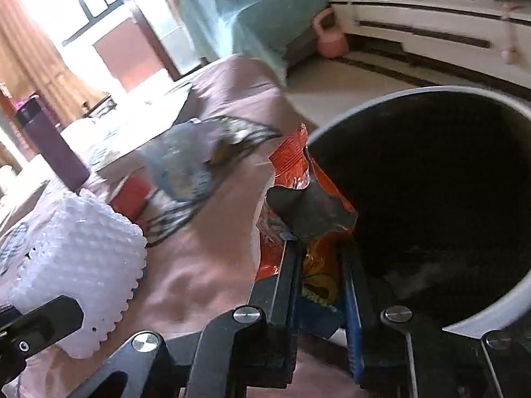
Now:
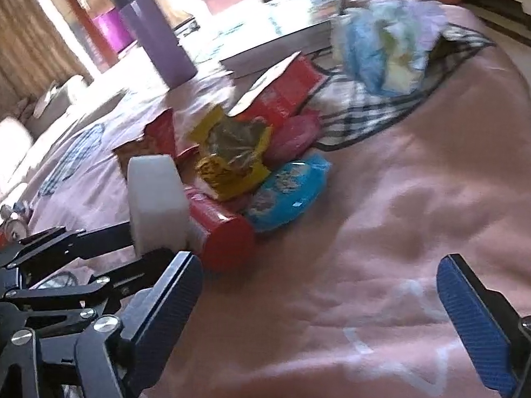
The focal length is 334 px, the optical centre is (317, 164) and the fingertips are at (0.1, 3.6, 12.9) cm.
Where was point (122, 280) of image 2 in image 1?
[15, 337]
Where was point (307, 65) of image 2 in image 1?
[144, 176]
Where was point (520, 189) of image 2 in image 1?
[237, 270]
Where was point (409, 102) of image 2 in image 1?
[199, 203]
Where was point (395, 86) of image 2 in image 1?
[183, 195]
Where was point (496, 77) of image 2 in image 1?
[256, 173]
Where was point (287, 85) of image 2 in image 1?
[125, 199]
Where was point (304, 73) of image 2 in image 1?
[137, 185]
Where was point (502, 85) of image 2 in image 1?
[257, 180]
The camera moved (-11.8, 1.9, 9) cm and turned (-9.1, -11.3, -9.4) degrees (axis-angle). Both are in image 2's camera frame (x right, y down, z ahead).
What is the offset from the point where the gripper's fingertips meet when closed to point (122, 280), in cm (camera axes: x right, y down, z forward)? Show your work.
In image 1: (15, 337)
Lens distortion: too large to triangulate
Depth by eye ~ 14.7 cm
Right of the camera ~ -10.3 cm
Down from the camera ~ 6.1 cm
From the fingertips = (right, down, depth) - fingertips = (-10.3, 6.1, 14.7) - (0.1, 3.6, 12.9) = (-10.4, 2.5, 1.8) cm
Between the fingers? no
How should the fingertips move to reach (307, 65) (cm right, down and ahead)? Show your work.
In image 1: (144, 176)
Lens distortion: too large to triangulate
Depth by eye ~ 27.8 cm
Right of the camera ~ -0.8 cm
Down from the camera ~ -8.6 cm
From the fingertips = (right, down, depth) - fingertips = (-0.8, -8.6, 27.8) - (0.1, 3.6, 12.9) = (-0.9, -12.2, 14.9) cm
Between the fingers? no
